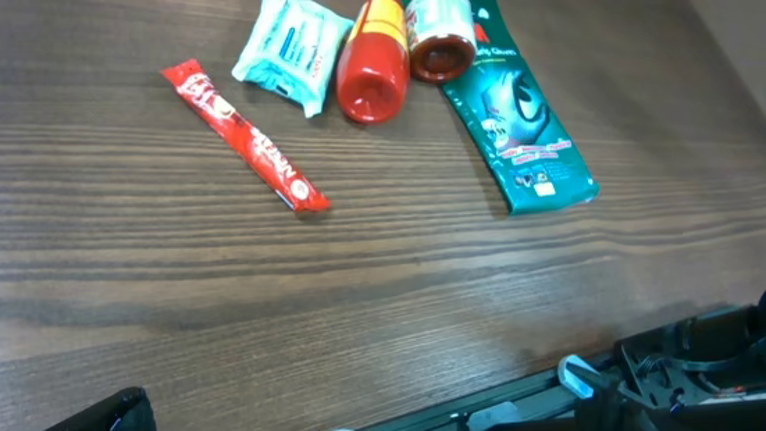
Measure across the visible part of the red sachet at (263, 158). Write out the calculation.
True span ≈ 14.9 cm
Opposite edges: (176, 65), (313, 211)
Span in pixels = √((313 - 176)² + (211 - 65)²) = 200 px
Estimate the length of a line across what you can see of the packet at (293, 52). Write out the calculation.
True span ≈ 6.8 cm
Opposite edges: (251, 34), (331, 69)
Span in pixels = √((331 - 251)² + (69 - 34)²) = 87 px
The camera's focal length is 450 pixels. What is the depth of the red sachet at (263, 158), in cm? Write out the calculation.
Distance from the camera = focal length × true span / span in pixels = 450 × 14.9 / 200 = 33.5 cm
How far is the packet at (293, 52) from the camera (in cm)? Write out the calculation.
Distance from the camera = focal length × true span / span in pixels = 450 × 6.8 / 87 = 35.2 cm
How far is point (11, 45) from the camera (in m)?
0.30
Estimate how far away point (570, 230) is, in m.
0.45
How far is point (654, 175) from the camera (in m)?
0.55
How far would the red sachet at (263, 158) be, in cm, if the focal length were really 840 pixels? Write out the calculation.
Distance from the camera = focal length × true span / span in pixels = 840 × 14.9 / 200 = 62.6 cm
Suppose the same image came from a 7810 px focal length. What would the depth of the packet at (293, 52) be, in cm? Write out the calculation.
Distance from the camera = focal length × true span / span in pixels = 7810 × 6.8 / 87 = 610.4 cm
